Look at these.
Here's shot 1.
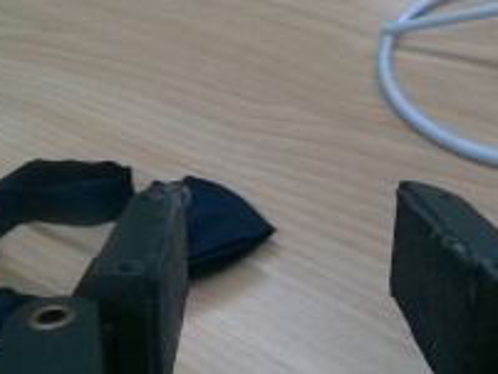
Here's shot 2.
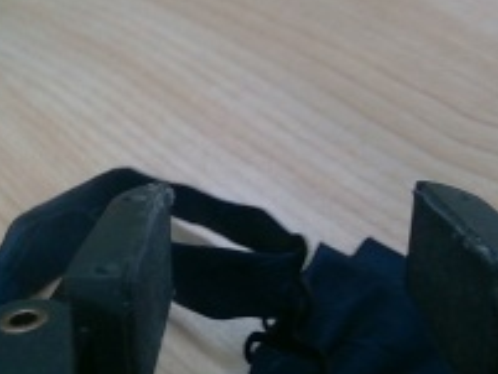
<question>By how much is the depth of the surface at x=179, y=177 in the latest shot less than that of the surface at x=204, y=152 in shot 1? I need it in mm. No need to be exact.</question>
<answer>77 millimeters.</answer>
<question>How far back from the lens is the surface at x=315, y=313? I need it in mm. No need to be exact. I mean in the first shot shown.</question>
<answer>Approximately 173 millimeters.</answer>
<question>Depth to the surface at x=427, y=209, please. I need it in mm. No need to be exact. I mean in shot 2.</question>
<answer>Approximately 91 millimeters.</answer>
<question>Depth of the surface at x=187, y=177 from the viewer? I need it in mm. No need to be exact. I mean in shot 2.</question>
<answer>Approximately 154 millimeters.</answer>
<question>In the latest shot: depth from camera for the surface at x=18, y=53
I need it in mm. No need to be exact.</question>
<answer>Approximately 197 millimeters.</answer>
